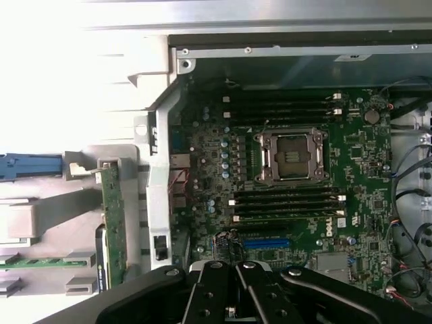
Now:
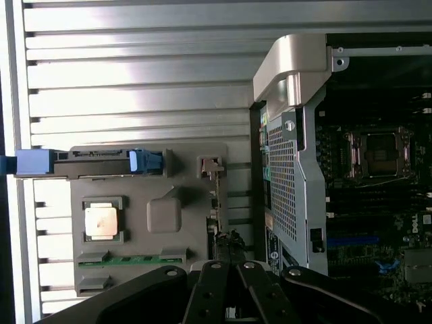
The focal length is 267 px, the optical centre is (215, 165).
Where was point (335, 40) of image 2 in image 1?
[178, 42]
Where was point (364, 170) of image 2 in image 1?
[275, 172]
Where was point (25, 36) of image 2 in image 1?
out of view
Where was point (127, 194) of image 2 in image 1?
[37, 196]
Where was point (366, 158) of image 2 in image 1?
[277, 160]
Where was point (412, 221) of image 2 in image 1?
[326, 224]
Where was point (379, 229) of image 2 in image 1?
[292, 232]
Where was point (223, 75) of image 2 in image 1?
hidden
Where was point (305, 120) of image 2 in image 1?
[158, 124]
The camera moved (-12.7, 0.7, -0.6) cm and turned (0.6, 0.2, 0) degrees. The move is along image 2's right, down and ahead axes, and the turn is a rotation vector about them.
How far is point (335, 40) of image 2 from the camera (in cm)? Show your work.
Match in image 1: (178, 42)
Lens distortion: small
Corrected for the turn = (178, 42) rotated by (-0.6, -0.2, 0) degrees = (177, 45)
Shift in x = 177 - 335 = -158 px
Pixels from centre = 177 - 215 = -38 px
Depth = (focal length × move right - pixels from centre × move ahead) / shift = (267 × (-12.7) - (-38) × (-0.6)) / (-158) = (-3390.9 - 22.8) / (-158) = -3413.7 / (-158) = 21.6 cm
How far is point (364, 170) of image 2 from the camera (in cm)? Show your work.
Match in image 1: (275, 172)
Lens distortion: small
Corrected for the turn = (275, 172) rotated by (-0.6, -0.2, 0) degrees = (274, 175)
Shift in x = 274 - 364 = -90 px
Pixels from centre = 274 - 215 = 59 px
Depth = (focal length × move right - pixels from centre × move ahead) / shift = (267 × (-12.7) - 59 × (-0.6)) / (-90) = (-3390.9 - (-35.4)) / (-90) = -3355.5 / (-90) = 37.3 cm
